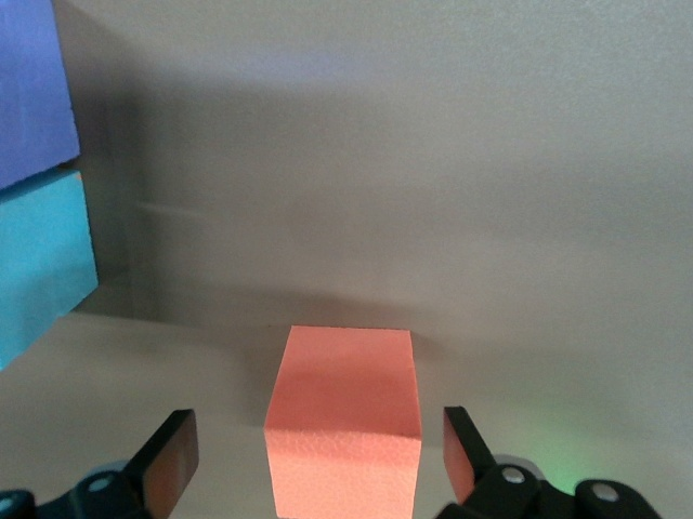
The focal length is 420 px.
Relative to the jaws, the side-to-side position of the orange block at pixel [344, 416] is 0.9 centimeters to the right.
